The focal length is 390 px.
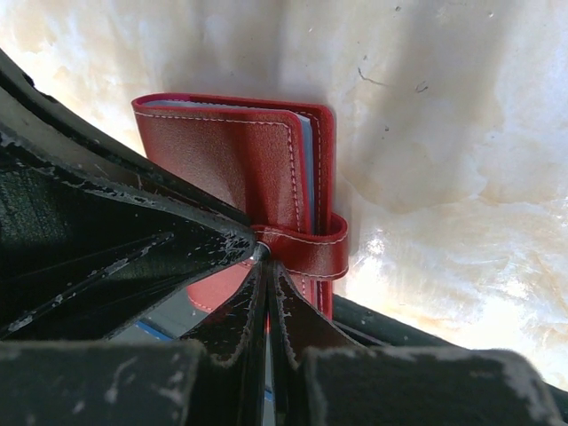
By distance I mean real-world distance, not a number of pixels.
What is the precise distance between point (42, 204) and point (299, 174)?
7.0 cm

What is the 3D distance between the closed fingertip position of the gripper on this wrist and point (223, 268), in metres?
0.02

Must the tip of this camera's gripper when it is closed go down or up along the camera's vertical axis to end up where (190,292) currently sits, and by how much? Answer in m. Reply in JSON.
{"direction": "down", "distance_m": 0.020}

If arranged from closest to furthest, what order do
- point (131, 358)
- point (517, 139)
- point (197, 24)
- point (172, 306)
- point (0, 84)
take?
point (131, 358), point (0, 84), point (517, 139), point (197, 24), point (172, 306)

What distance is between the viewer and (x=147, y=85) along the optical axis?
158mm

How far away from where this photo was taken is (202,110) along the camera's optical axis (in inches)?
4.94

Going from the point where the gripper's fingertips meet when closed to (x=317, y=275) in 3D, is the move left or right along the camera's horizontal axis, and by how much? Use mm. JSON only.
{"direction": "right", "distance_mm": 18}

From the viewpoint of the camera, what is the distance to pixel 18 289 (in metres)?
0.09

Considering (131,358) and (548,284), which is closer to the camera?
(131,358)

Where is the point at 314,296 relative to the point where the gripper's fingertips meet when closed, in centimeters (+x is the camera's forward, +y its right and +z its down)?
(0.2, 1.8, 1.1)

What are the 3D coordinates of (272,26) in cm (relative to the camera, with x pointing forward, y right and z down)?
(12.1, -0.4, -5.9)

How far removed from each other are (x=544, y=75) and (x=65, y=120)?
11.9 centimetres

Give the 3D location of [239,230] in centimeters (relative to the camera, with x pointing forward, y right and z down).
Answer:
(12.9, -1.5, 0.6)

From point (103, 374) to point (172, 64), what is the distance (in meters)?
0.14

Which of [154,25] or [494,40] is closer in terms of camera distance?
[494,40]

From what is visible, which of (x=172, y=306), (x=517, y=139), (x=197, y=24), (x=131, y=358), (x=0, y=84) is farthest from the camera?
(x=172, y=306)

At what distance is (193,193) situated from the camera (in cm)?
12.0

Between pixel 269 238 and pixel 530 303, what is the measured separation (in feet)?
0.30

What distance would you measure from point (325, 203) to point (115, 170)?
70mm

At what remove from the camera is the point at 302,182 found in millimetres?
123

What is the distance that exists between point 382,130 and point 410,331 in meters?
0.09

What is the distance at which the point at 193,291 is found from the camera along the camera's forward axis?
195 millimetres

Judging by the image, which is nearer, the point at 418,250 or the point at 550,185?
the point at 550,185

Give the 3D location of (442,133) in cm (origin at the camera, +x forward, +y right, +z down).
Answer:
(11.4, 4.7, -2.3)

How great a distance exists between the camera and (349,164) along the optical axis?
133mm

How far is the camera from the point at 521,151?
0.11 metres

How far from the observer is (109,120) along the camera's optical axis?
180 mm
